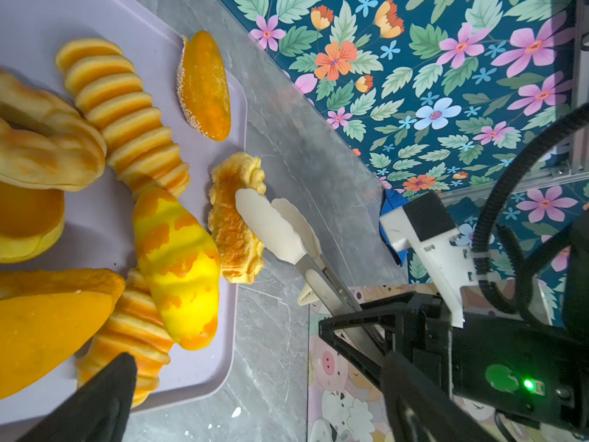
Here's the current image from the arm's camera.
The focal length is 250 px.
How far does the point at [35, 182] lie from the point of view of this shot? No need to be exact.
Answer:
Approximately 5 inches.
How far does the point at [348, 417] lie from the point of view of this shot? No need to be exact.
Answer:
Approximately 13 inches.
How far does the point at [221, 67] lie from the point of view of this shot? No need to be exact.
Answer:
Approximately 11 inches.
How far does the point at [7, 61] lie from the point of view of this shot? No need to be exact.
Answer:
Approximately 7 inches.
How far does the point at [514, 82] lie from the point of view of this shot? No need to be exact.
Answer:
Approximately 22 inches.
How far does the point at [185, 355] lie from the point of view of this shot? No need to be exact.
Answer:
Approximately 10 inches.
